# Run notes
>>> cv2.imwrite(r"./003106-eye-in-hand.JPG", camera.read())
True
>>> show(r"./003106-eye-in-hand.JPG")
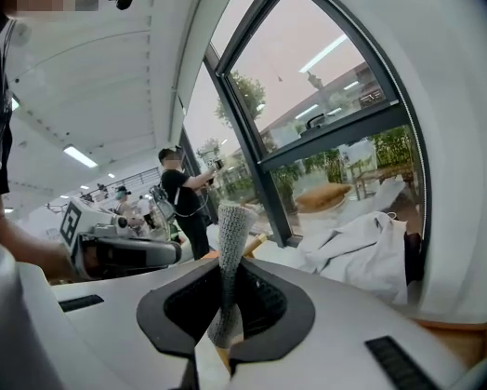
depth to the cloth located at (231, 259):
0.091 m
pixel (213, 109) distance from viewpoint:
1.198 m
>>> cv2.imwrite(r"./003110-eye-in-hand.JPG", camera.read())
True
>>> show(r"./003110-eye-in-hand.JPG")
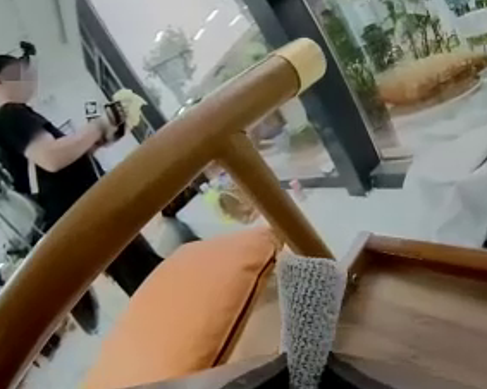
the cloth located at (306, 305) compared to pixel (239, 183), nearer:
The cloth located at (306, 305)
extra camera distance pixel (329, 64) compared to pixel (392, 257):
0.514 m
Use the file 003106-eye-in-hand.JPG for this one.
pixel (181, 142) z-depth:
2.229 m
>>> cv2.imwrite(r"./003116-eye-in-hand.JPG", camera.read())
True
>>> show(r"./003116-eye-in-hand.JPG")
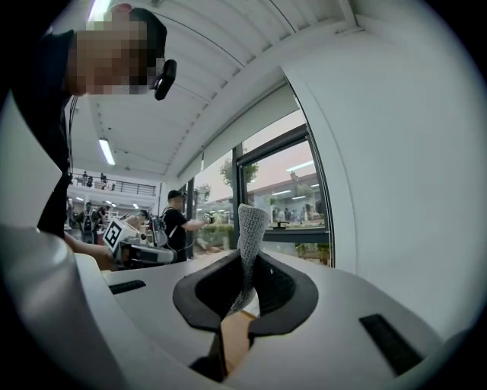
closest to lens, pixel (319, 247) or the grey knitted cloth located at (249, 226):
The grey knitted cloth located at (249, 226)
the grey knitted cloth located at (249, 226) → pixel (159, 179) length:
4.330 m
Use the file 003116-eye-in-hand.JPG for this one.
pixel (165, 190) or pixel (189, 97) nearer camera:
Pixel (189, 97)
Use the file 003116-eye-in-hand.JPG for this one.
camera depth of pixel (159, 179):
3.210 m
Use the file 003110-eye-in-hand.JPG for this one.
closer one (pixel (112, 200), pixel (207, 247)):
Pixel (112, 200)
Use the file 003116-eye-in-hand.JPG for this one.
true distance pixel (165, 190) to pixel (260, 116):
3.377 m
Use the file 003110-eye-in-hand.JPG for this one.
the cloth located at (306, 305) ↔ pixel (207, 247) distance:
0.564 m
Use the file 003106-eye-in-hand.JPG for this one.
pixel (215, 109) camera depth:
1.186 m
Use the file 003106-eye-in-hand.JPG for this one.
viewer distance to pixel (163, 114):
2.062 m
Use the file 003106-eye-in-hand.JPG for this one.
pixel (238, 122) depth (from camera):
0.947 m
